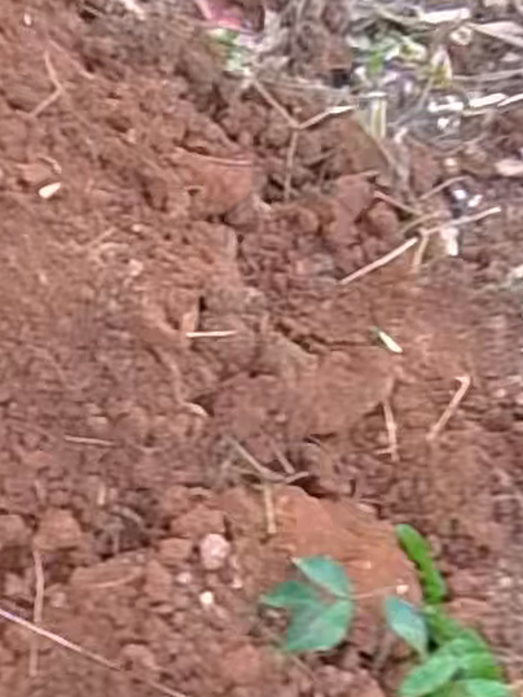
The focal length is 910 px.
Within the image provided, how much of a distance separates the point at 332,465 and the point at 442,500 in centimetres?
9.5

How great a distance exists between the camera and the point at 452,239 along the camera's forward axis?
893 millimetres

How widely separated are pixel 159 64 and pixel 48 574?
54.6 cm

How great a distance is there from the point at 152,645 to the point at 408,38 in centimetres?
79.4

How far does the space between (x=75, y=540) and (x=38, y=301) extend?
169 mm

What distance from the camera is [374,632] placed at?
0.585 meters

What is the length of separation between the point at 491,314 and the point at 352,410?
20.8cm

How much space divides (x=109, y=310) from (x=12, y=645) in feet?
0.757

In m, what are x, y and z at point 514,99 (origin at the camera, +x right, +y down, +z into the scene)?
(0.304, -0.299, 1.064)

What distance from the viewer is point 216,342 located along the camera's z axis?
2.279 feet

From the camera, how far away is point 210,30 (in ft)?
3.593

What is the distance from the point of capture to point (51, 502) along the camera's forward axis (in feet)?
2.168

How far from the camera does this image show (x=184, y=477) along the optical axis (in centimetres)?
65.4

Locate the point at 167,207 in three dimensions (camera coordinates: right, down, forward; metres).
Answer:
(-0.075, -0.115, 0.748)

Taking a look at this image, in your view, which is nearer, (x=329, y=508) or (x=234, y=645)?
(x=234, y=645)

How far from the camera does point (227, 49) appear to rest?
1085 mm

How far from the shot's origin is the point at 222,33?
1.094 metres

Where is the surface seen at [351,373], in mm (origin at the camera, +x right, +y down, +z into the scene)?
(71, 20, 714)

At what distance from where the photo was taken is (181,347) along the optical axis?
690mm
